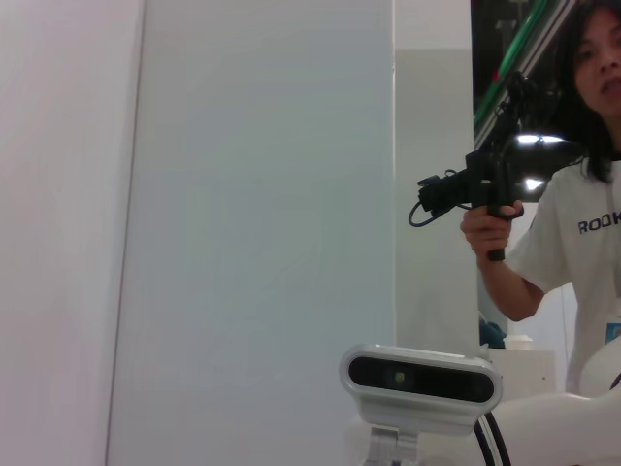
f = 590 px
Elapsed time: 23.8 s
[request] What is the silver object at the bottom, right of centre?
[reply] It looks like a depth camera on a mount.
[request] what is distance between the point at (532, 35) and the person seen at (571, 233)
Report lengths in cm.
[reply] 322.3
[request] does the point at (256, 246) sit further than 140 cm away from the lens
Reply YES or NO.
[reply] NO
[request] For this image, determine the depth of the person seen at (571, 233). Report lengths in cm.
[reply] 97.2
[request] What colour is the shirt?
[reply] White
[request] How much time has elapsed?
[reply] 23.8 seconds
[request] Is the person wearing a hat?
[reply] No, the person isn't wearing a hat.
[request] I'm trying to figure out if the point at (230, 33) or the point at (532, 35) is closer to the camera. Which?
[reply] point at (230, 33)
